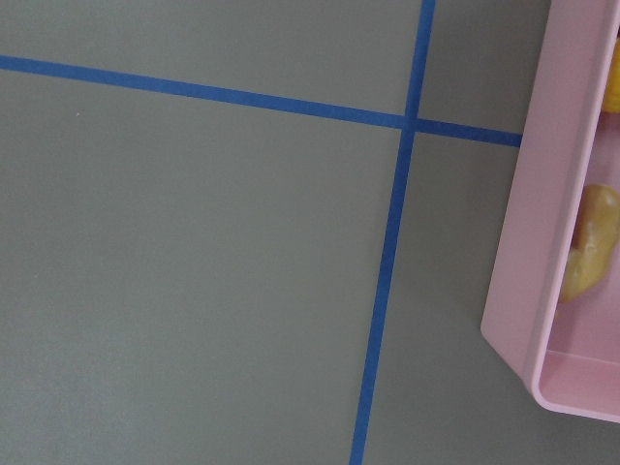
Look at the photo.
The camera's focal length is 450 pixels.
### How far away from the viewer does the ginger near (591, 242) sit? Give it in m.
0.312

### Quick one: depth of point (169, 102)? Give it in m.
0.336

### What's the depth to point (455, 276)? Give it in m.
0.344

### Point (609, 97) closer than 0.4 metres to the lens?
Yep.

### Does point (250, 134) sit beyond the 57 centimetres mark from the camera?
Nope.

